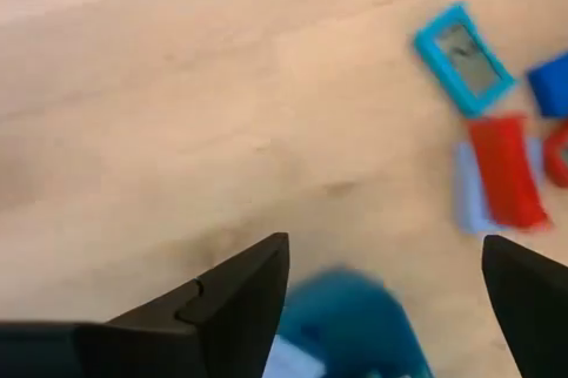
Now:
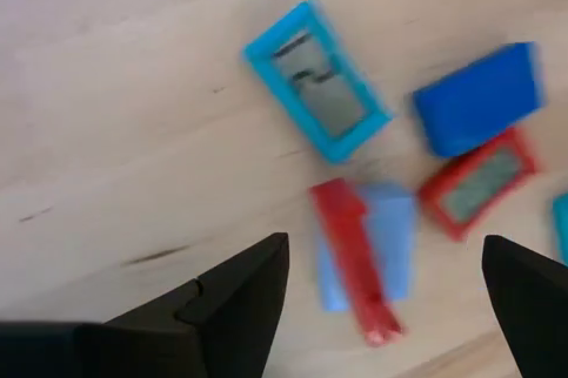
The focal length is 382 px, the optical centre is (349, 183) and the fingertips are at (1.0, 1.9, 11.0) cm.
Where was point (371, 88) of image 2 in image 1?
[501, 63]
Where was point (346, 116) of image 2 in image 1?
[483, 80]
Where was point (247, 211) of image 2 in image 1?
[405, 154]
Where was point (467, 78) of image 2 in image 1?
out of view
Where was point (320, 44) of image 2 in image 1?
[467, 31]
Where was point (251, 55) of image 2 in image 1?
[418, 39]
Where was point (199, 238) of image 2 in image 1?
[371, 174]
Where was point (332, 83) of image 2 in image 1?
[474, 57]
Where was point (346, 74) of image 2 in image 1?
[484, 52]
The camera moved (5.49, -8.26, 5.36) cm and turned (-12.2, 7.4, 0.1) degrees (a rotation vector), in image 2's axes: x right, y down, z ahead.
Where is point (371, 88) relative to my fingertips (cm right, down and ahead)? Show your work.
Same point in image 1: (501, 63)
Lens distortion: small
Without the rotation = (501, 63) rotated by (12.2, -7.4, -0.1) degrees = (457, -27)
Disparity in y = -27 - 88 = -115 px
Pixels from centre = -27 - 183 = -210 px
Depth = (focal length · move down - pixels from centre · move ahead) / disparity = (382 · (-8.26) - (-210) · 5.36) / (-115) = (-3155.32 - (-1125.6)) / (-115) = -2029.72 / (-115) = 17.6 cm
Right of the camera = (x - centre x) · depth / focal length = (371 - 349) · 17.6 / 382 = 1.0 cm
Down from the camera = (y - centre y) · depth / focal length = (88 - 183) · 17.6 / 382 = -4.4 cm
From the fingertips = (right, down, depth) - fingertips = (1.0, -4.4, 17.6) - (1.0, 1.9, 11.0) = (0.0, -6.3, 6.6) cm
Between the fingers? no
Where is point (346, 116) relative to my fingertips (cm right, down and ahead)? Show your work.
Same point in image 1: (483, 80)
Lens distortion: small
Without the rotation = (483, 80) rotated by (12.2, -7.4, -0.1) degrees = (438, -8)
Disparity in y = -8 - 116 = -124 px
Pixels from centre = -8 - 183 = -191 px
Depth = (focal length · move down - pixels from centre · move ahead) / disparity = (382 · (-8.26) - (-191) · 5.36) / (-124) = (-3155.32 - (-1023.76)) / (-124) = -2131.56 / (-124) = 17.2 cm
Right of the camera = (x - centre x) · depth / focal length = (346 - 349) · 17.2 / 382 = -0.1 cm
Down from the camera = (y - centre y) · depth / focal length = (116 - 183) · 17.2 / 382 = -3.0 cm
From the fingertips = (right, down, depth) - fingertips = (-0.1, -3.0, 17.2) - (1.0, 1.9, 11.0) = (-1.1, -4.9, 6.2) cm
Between the fingers? no
